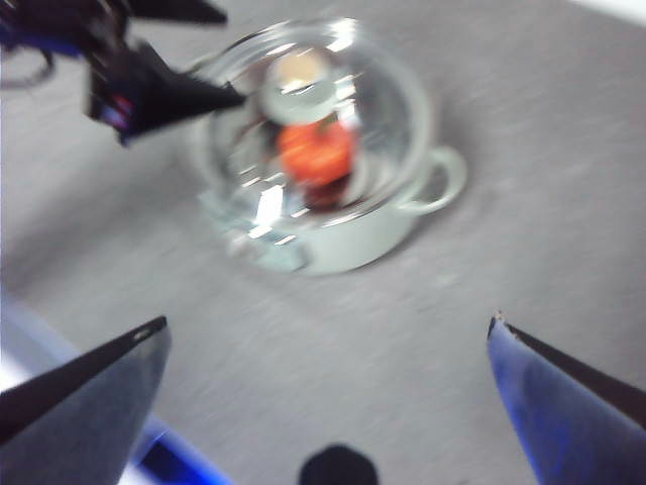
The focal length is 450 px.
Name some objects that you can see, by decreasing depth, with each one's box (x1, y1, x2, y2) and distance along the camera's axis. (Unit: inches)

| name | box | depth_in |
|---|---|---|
| glass pot lid | [193, 19, 432, 227] | 17.9 |
| orange pumpkin | [278, 120, 355, 187] | 17.8 |
| white cooking pot | [188, 19, 467, 274] | 16.0 |

